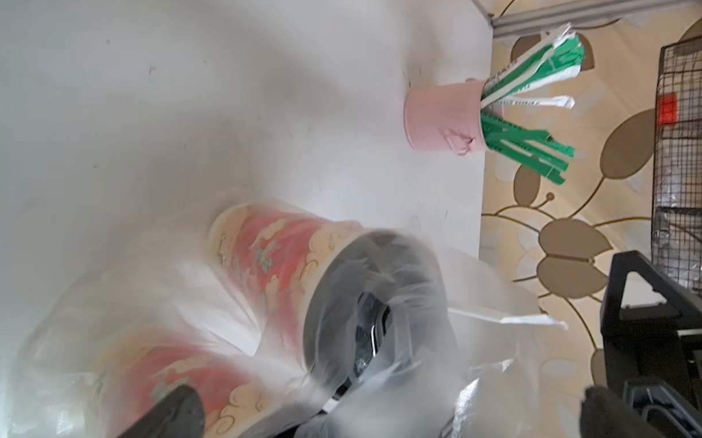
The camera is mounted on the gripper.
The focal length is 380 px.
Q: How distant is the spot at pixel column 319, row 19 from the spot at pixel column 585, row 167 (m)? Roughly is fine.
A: 0.61 m.
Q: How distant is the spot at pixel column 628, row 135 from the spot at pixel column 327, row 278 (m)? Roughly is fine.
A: 0.75 m.
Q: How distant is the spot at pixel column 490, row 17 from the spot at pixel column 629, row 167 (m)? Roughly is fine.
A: 0.41 m.
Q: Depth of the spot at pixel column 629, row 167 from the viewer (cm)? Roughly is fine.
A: 67 cm.
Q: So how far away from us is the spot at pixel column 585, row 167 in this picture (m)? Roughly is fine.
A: 0.72 m.
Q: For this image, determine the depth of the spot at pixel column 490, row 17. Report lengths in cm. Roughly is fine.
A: 78 cm.
